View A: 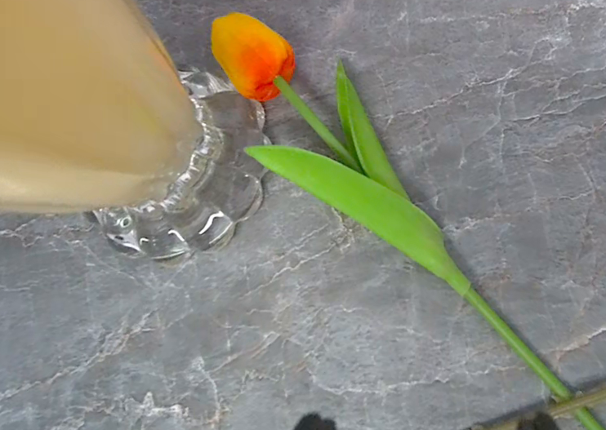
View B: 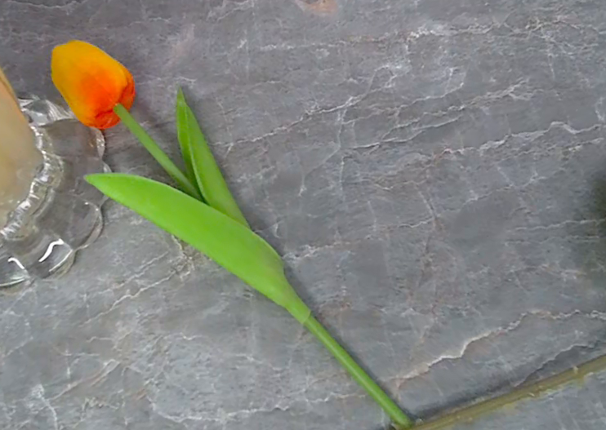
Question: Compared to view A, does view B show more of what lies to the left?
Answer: no

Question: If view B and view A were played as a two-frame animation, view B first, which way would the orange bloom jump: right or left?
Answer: right

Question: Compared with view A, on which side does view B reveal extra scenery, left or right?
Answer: right

